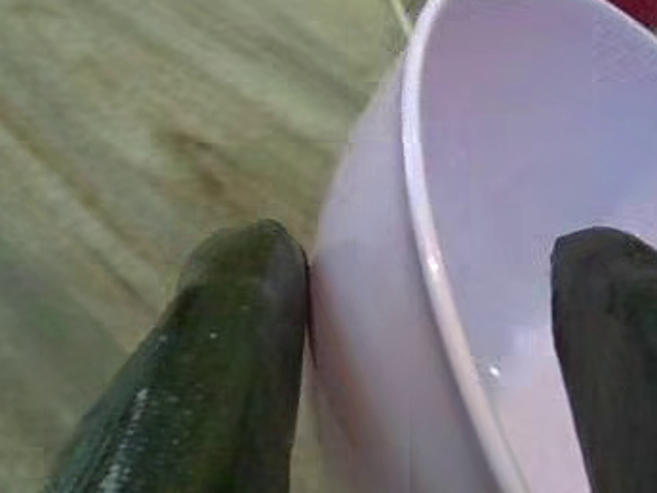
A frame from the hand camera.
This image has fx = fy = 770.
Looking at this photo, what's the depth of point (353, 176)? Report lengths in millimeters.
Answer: 103mm.
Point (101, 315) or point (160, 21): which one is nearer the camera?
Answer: Point (101, 315).
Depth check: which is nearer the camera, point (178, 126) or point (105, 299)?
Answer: Point (105, 299).
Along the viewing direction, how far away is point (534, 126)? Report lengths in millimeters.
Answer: 172mm.
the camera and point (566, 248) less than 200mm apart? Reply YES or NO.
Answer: YES.
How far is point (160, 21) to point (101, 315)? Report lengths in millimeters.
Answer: 138mm.
